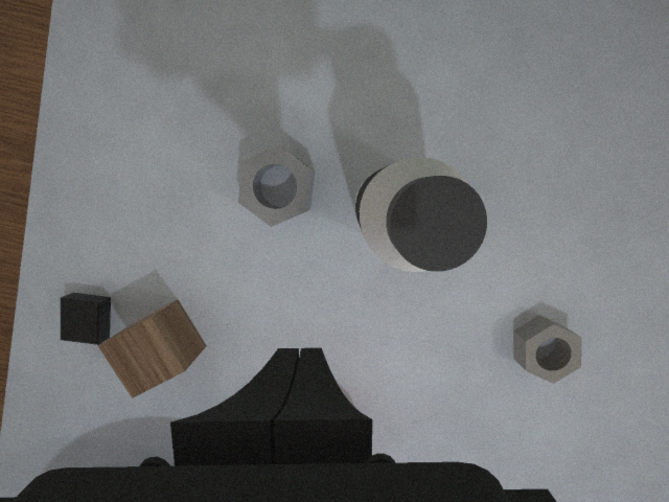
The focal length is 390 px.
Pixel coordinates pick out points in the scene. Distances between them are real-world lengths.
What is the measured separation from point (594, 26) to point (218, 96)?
212mm

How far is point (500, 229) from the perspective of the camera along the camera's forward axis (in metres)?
0.23

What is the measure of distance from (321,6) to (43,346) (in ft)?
0.89

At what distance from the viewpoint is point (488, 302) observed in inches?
9.55

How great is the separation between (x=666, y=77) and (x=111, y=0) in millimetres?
313

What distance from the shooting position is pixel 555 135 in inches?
8.88

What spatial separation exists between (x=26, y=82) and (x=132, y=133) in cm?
121.9

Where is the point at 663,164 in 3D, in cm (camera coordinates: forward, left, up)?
(22.7, -19.0, 5.0)

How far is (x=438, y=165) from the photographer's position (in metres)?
0.15

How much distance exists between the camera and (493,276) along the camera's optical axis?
0.24 m

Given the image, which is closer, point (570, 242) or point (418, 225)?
point (418, 225)

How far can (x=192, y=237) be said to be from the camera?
240 millimetres

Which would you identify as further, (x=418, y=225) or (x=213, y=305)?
(x=213, y=305)

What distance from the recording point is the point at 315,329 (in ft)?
0.81

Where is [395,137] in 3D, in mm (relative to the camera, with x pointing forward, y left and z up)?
(228, -35, 66)

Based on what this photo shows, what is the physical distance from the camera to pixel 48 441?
0.27 metres
